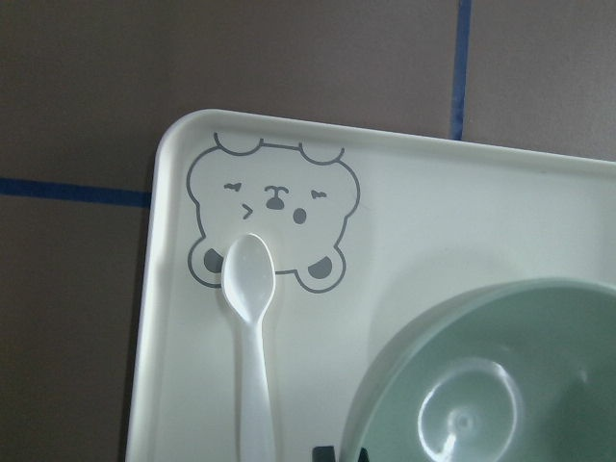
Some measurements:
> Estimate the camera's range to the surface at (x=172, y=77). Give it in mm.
276 millimeters
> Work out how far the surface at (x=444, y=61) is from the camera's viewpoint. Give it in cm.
31.5 centimeters
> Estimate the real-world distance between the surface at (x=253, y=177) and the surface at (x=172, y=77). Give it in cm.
7.8 centimeters
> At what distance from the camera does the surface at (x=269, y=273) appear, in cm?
28.0 centimeters
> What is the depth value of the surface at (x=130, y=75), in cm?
27.1 centimeters
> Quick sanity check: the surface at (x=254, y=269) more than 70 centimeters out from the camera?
No
